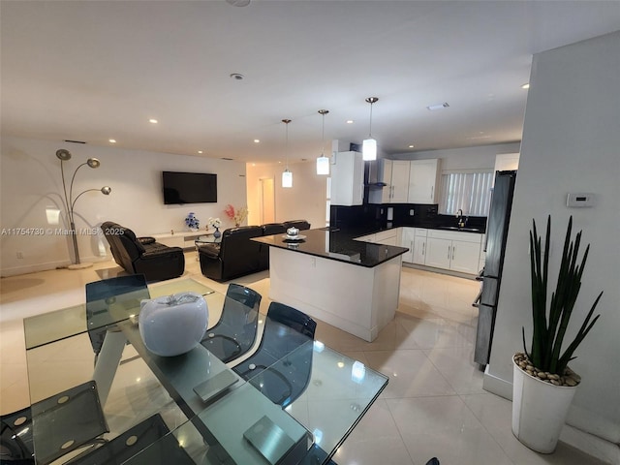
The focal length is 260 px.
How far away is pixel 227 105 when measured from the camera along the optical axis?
2707mm

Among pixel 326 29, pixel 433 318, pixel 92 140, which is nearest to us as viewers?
pixel 326 29

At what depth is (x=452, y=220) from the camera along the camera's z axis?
17.2 ft

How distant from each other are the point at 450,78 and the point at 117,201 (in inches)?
259

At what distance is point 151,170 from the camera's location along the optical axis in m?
6.14

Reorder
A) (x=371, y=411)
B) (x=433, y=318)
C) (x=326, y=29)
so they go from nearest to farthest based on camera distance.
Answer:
1. (x=326, y=29)
2. (x=371, y=411)
3. (x=433, y=318)

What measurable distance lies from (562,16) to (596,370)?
2063 millimetres

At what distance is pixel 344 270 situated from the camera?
2736 millimetres

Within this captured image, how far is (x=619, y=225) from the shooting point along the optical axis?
4.90 feet

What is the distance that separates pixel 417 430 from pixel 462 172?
4.83 m

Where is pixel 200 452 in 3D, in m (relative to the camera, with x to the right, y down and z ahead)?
(-0.44, 0.89, 1.03)

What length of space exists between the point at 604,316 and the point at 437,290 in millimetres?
2484

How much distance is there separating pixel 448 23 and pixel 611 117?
1.11 m

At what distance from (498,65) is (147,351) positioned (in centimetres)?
300

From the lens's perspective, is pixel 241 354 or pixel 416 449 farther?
pixel 241 354

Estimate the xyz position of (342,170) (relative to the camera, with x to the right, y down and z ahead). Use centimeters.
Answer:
(55, -104, 431)

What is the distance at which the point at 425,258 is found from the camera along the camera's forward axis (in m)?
4.96

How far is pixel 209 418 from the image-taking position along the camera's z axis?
1.12 meters

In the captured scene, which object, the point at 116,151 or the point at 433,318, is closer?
the point at 433,318

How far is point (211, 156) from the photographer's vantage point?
22.6ft

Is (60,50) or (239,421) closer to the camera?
(239,421)

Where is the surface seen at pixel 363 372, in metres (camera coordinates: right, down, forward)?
(0.30, 0.77, 1.41)

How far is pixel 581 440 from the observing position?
1.61m
